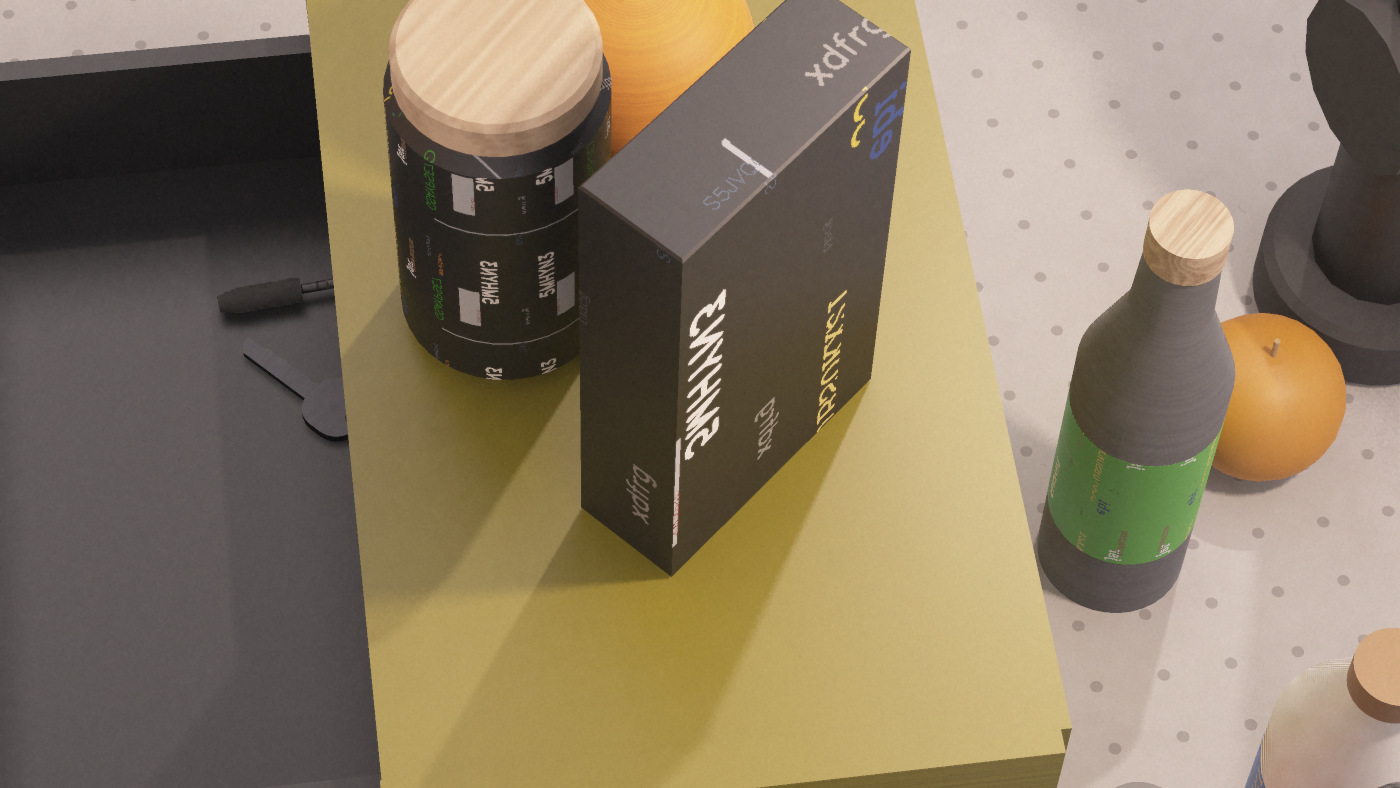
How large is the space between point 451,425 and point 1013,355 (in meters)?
0.437

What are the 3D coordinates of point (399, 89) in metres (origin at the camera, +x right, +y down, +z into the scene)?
(-0.086, -0.087, 0.988)

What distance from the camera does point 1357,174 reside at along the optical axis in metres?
1.384

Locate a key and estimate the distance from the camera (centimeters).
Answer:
(314, 395), 119.0 centimeters

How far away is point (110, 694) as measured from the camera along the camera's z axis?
1.131 meters

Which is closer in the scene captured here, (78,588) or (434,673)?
(434,673)

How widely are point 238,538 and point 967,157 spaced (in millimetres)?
473

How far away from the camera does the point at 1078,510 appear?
134.5 centimetres

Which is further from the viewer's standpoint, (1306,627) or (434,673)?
(1306,627)

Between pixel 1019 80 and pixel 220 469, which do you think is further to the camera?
pixel 1019 80

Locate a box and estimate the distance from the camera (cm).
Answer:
(735, 274), 94.5 cm

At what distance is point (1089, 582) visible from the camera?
1.381 meters

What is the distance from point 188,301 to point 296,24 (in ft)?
1.180

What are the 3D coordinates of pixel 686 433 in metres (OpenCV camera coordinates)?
(-0.004, 0.011, 0.988)

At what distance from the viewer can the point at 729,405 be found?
39.48 inches

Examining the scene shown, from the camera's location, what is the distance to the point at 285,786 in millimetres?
1047

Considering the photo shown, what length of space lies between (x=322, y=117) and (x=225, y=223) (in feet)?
0.342

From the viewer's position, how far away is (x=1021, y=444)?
1438 mm

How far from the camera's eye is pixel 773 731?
3.365ft
